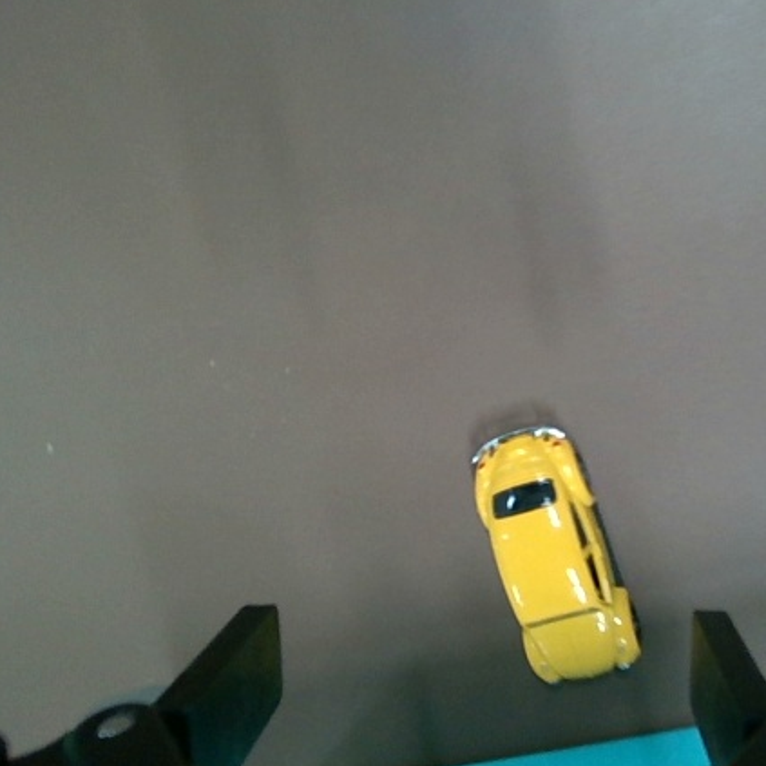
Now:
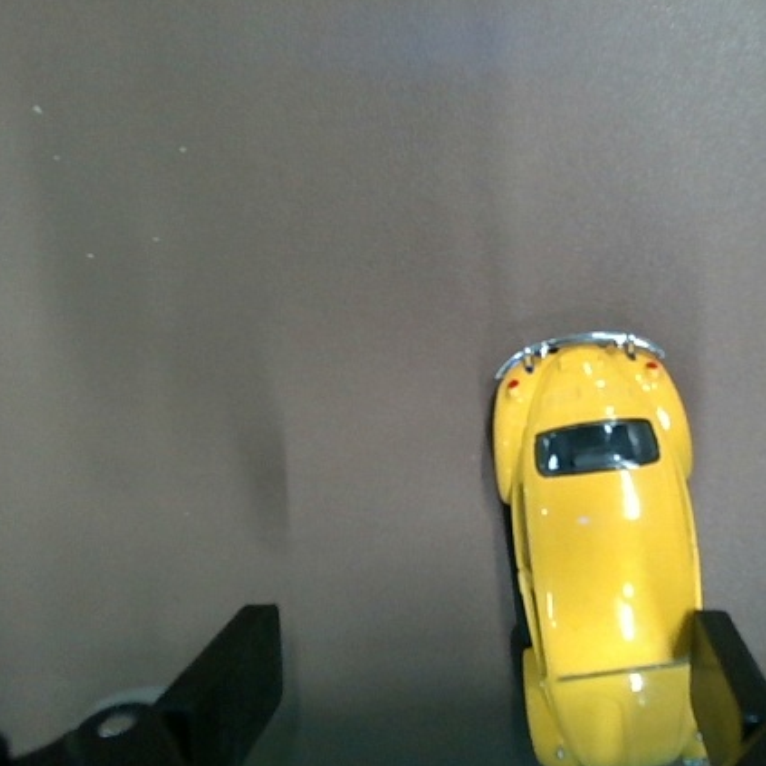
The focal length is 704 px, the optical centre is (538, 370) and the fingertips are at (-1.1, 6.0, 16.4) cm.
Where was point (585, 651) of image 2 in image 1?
[539, 609]
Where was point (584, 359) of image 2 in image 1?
[518, 446]
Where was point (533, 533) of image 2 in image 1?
[498, 551]
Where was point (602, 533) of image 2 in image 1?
[535, 544]
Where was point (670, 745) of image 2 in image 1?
[606, 658]
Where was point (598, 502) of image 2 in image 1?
[531, 528]
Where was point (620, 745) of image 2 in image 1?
[576, 661]
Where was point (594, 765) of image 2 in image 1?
[567, 674]
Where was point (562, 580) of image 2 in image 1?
[517, 571]
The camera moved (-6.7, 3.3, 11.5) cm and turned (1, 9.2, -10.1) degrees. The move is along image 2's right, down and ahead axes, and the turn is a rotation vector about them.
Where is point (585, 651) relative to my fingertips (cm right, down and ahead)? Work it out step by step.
Match in image 1: (539, 609)
Lens distortion: small
Without the rotation = (539, 609) rotated by (-1, -9.2, 10.1) degrees = (381, 613)
Shift in x = 381 - 585 = -204 px
Pixels from centre = 381 - 538 = -157 px
Depth = (focal length · move right - pixels from centre · move ahead) / shift = (704 · (-6.7) - (-157) · 11.5) / (-204) = (-4716.8 - (-1805.5)) / (-204) = -2911.3 / (-204) = 14.3 cm
Right of the camera = (x - centre x) · depth / focal length = (585 - 538) · 14.3 / 704 = 1.0 cm
Down from the camera = (y - centre y) · depth / focal length = (651 - 370) · 14.3 / 704 = 5.7 cm
From the fingertips = (right, down, depth) - fingertips = (1.0, 5.7, 14.3) - (-1.1, 6.0, 16.4) = (2.1, -0.3, -2.1) cm
Between the fingers? maybe
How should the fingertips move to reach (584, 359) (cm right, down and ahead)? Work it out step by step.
Match in image 1: (518, 446)
Lens distortion: small
Without the rotation = (518, 446) rotated by (-1, -9.2, 10.1) degrees = (389, 445)
Shift in x = 389 - 584 = -195 px
Pixels from centre = 389 - 538 = -149 px
Depth = (focal length · move right - pixels from centre · move ahead) / shift = (704 · (-6.7) - (-149) · 11.5) / (-195) = (-4716.8 - (-1713.5)) / (-195) = -3003.3 / (-195) = 15.4 cm
Right of the camera = (x - centre x) · depth / focal length = (584 - 538) · 15.4 / 704 = 1.0 cm
Down from the camera = (y - centre y) · depth / focal length = (359 - 370) · 15.4 / 704 = -0.2 cm
From the fingertips = (right, down, depth) - fingertips = (1.0, -0.2, 15.4) - (-1.1, 6.0, 16.4) = (2.1, -6.2, -1.0) cm
Between the fingers? no
